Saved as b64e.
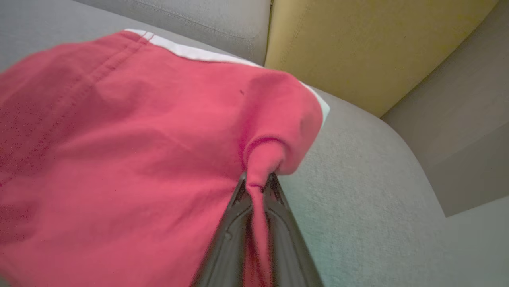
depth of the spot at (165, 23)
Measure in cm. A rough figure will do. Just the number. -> 40
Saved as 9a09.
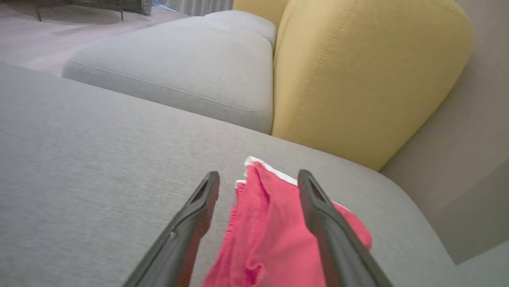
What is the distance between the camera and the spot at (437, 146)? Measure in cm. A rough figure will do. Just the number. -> 39
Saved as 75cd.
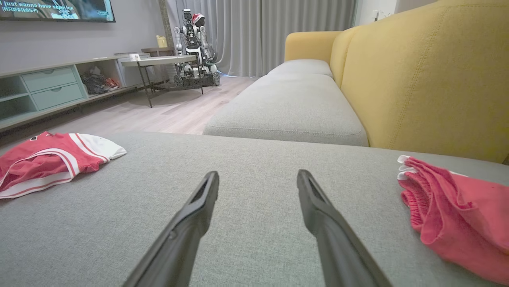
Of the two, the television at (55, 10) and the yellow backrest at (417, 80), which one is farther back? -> television
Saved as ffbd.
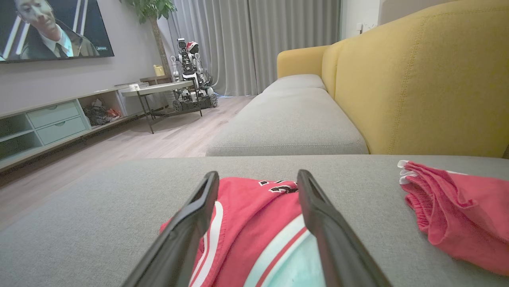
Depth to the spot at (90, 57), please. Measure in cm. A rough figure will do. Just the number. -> 225
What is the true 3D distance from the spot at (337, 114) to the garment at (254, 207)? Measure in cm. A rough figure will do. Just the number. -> 73
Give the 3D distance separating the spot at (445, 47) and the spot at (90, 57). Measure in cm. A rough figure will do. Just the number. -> 308
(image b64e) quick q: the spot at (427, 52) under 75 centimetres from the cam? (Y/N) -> Y
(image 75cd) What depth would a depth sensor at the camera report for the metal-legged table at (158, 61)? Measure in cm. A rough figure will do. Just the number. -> 199
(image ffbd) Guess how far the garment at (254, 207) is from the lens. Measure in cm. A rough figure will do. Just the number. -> 20
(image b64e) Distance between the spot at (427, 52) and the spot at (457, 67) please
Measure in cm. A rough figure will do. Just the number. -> 5
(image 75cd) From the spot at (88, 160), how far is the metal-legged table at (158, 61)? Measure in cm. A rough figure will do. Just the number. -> 194
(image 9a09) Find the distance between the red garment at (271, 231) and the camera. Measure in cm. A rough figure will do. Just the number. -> 15
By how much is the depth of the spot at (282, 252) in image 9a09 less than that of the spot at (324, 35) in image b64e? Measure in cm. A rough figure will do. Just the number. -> 19
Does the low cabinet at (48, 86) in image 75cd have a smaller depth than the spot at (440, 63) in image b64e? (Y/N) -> N
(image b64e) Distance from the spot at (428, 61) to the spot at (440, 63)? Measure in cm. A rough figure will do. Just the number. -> 2
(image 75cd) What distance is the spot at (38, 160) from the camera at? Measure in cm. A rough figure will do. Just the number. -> 33
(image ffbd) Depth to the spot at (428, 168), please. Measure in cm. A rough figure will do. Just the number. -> 25
